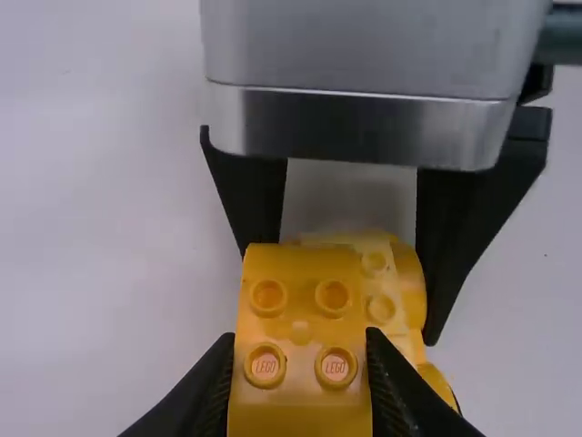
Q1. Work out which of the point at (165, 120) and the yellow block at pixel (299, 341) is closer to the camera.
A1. the yellow block at pixel (299, 341)

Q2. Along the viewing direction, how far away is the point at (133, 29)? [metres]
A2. 0.254 m

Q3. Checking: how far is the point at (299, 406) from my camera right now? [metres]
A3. 0.079 m

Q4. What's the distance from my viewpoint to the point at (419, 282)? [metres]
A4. 0.128 m

